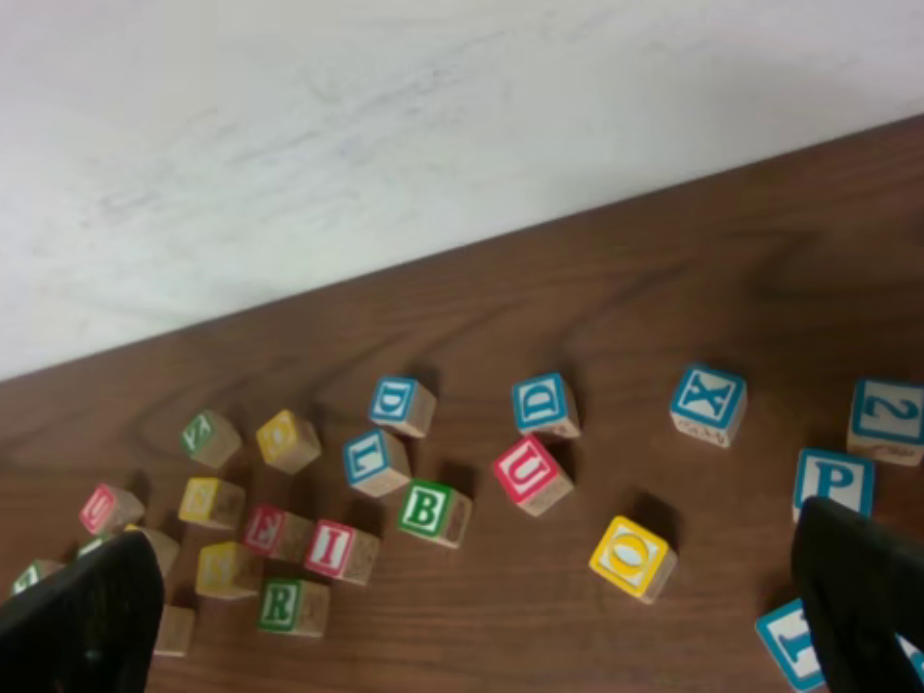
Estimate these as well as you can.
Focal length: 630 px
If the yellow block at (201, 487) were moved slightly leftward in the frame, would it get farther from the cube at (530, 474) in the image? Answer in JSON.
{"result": "yes"}

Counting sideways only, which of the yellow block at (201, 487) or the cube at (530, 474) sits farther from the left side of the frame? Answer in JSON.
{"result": "the cube"}

